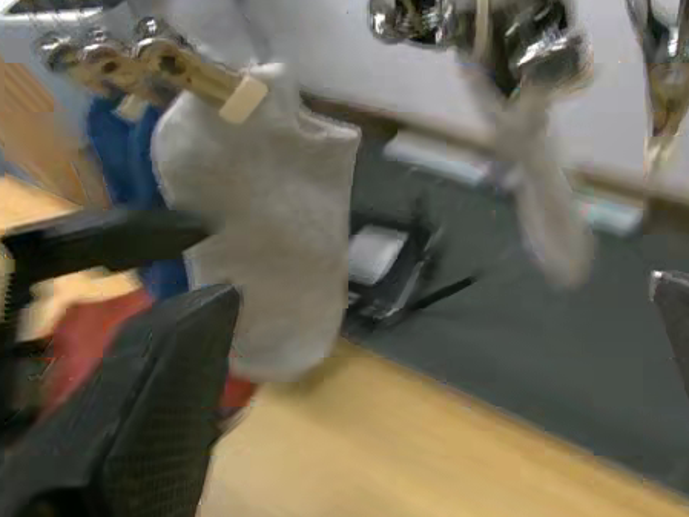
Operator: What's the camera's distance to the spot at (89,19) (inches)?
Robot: Depth: 35.6in.
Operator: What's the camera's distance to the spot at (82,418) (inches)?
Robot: Depth: 2.7in.
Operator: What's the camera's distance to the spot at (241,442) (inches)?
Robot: Depth: 13.5in.
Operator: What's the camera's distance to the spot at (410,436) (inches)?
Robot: Depth: 12.6in.
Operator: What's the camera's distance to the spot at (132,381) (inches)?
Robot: Depth: 2.8in.
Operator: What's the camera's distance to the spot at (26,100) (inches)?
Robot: Depth: 19.5in.
